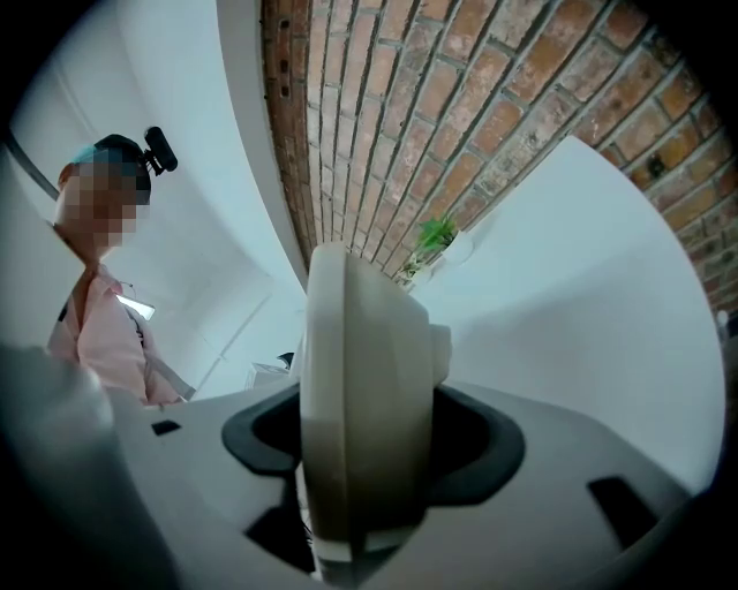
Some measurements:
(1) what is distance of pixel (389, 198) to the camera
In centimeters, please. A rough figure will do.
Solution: 44 cm
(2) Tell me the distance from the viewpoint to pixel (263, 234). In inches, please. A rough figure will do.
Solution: 37 in
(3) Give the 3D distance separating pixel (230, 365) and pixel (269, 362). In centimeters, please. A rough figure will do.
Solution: 64 cm
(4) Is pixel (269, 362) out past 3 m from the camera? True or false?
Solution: false
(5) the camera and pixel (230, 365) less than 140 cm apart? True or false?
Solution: false
